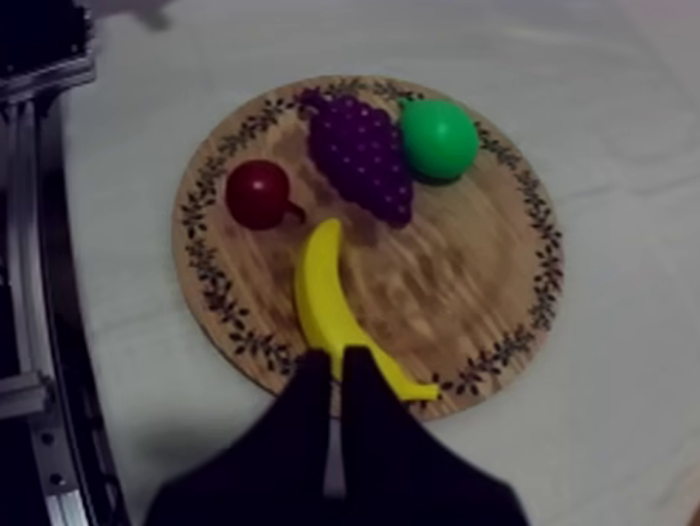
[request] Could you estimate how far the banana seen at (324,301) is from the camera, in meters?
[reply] Approx. 0.345 meters.
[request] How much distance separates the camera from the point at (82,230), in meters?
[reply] Approx. 0.383 meters.
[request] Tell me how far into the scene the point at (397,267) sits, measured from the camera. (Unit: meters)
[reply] Approx. 0.405 meters.
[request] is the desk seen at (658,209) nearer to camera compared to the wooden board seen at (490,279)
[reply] No.
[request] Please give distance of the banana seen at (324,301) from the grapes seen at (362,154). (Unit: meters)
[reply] Approx. 0.116 meters.
